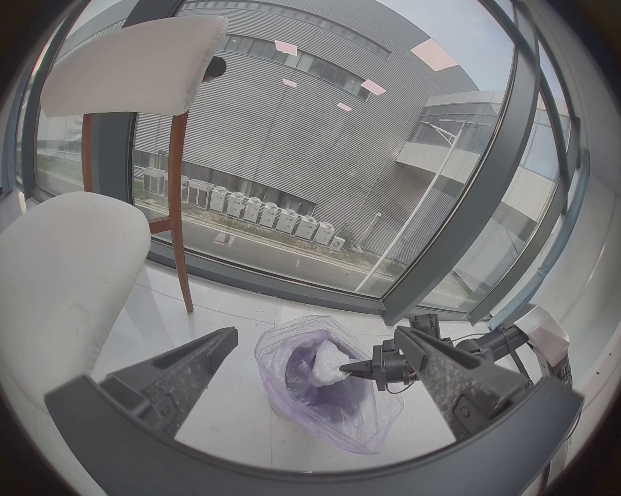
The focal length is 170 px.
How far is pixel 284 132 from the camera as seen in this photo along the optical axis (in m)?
0.459

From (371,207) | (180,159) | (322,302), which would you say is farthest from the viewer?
(322,302)

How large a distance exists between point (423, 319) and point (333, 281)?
1.941ft

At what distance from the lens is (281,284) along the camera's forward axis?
0.753m

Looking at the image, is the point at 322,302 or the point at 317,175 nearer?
the point at 317,175

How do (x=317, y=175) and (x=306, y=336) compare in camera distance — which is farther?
(x=317, y=175)

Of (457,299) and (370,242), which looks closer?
(370,242)

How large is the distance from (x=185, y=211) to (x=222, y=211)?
0.163m

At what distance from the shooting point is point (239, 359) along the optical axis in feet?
1.532

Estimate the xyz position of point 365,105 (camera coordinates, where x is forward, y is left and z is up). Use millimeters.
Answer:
(422, -178, 459)

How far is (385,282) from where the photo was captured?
2.866 feet

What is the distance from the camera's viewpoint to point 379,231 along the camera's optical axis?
0.688 m

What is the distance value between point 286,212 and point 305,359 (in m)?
0.478

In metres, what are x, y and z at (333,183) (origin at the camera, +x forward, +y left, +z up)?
(0.563, -0.081, 0.226)

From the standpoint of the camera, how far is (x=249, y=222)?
2.015 ft

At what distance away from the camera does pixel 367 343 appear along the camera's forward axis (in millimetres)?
725

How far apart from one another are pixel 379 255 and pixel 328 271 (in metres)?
0.257

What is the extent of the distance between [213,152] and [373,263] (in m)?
0.805

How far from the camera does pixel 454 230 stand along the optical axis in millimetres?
630

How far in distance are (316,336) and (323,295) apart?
0.411 metres

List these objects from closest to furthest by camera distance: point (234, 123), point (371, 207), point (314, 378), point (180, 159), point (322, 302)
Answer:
point (180, 159) → point (314, 378) → point (234, 123) → point (371, 207) → point (322, 302)

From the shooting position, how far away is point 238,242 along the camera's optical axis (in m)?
0.655

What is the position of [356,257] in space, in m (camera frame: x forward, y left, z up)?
(0.755, -0.211, -0.043)
